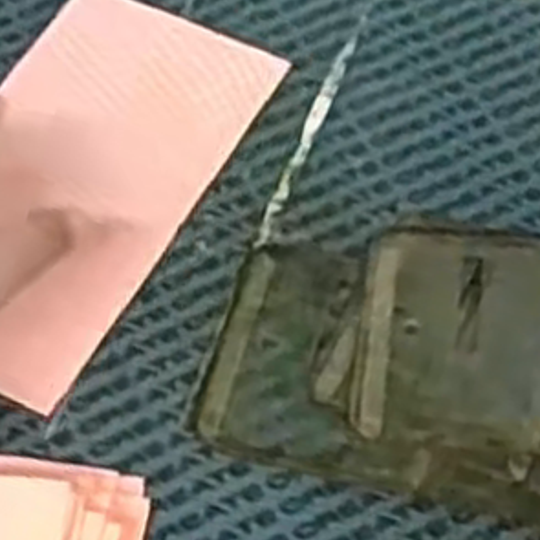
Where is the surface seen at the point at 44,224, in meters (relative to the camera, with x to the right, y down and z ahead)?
(-0.079, -0.016, 0.468)

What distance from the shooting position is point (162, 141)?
0.561 meters

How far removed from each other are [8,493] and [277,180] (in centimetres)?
18.6

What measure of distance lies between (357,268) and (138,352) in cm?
9.4

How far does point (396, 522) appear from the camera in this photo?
1.510 ft

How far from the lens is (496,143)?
0.553 metres

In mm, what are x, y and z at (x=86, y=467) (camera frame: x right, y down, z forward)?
(-67, 72, 470)

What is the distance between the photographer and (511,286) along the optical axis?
0.506 metres

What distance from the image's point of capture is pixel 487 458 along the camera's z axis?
0.464 metres

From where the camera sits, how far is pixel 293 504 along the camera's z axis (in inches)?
18.39

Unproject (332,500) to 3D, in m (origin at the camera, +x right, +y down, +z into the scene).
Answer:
(0.023, 0.085, 0.467)

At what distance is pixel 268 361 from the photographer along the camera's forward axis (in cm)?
49.9

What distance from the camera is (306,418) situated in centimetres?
48.3

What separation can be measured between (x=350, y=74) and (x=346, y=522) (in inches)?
8.45

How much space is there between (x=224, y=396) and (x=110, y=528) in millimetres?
74

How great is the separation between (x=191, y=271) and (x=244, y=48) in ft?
0.401

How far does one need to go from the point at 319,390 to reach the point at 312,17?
0.643ft

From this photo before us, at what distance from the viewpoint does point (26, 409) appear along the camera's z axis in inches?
19.74
